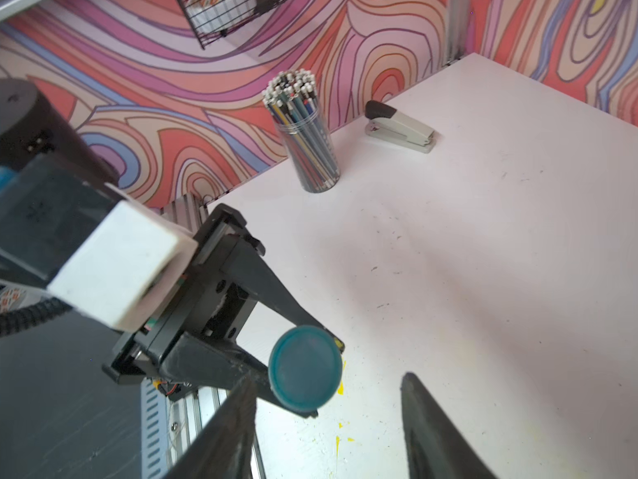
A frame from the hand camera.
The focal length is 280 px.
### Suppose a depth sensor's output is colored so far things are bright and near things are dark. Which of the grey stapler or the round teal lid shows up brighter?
the grey stapler

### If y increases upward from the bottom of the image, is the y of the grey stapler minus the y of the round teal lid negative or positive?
positive

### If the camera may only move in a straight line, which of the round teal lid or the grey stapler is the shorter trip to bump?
the round teal lid

